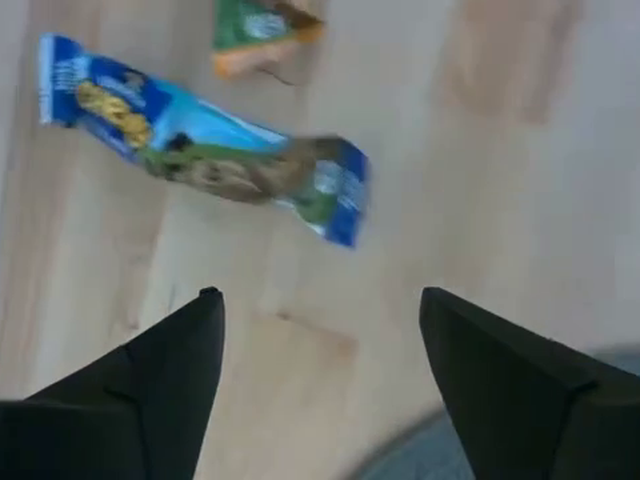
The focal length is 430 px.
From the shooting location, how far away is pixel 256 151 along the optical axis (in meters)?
0.152

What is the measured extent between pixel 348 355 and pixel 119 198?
11.3 cm

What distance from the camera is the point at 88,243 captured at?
0.582 feet

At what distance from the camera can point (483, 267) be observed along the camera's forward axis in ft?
0.539

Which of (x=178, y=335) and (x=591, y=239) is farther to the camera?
(x=591, y=239)

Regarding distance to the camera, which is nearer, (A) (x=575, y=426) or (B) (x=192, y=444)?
(A) (x=575, y=426)

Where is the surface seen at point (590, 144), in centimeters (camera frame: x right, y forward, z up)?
(9.5, 15.9, 3.4)

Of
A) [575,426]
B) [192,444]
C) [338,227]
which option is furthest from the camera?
[338,227]

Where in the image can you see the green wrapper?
(262,27)

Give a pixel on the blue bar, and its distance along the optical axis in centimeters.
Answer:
(208,140), 15.2 centimeters

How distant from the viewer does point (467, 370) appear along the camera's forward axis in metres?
0.086

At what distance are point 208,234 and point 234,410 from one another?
0.239 feet

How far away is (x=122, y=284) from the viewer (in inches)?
6.98

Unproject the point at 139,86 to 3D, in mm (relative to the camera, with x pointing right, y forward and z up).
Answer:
(-66, 154, 56)

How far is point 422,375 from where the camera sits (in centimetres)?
16.8

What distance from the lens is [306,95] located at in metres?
0.166

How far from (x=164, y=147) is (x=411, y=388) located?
0.129m

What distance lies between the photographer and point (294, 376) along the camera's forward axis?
0.173 m

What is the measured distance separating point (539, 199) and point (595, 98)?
1.57 inches
